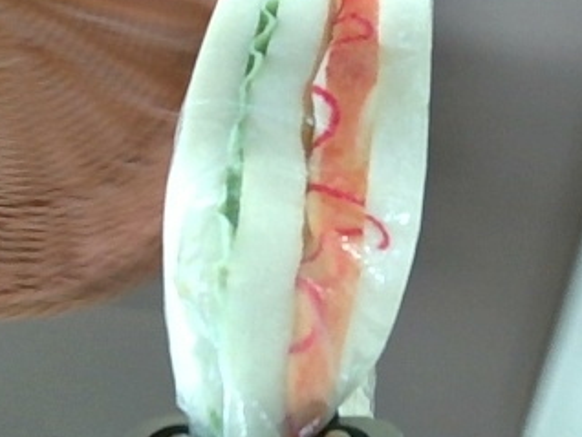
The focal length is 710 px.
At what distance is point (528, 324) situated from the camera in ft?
1.165

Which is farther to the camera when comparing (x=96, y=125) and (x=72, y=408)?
(x=72, y=408)

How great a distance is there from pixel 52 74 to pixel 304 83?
22.1 centimetres

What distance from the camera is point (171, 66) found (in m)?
0.313

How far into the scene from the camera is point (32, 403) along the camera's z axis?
41.3 centimetres

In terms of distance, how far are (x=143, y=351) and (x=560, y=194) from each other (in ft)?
0.753

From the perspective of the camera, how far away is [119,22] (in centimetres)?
30.8

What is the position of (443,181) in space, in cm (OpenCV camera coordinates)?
(7.2, -1.8, 33.2)

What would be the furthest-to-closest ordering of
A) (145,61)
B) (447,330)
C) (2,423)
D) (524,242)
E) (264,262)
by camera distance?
(2,423), (447,330), (524,242), (145,61), (264,262)

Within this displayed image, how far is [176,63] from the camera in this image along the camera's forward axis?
312 millimetres

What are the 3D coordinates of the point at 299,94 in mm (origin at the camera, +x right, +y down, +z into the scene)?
(2, -24, 133)

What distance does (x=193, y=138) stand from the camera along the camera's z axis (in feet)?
0.435

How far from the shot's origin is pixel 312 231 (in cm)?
12.7

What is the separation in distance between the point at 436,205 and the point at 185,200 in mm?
225

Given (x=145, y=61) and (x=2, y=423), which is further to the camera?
(x=2, y=423)

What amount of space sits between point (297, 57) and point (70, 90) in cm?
21.4

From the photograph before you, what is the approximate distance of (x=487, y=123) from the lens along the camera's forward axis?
31.8 centimetres
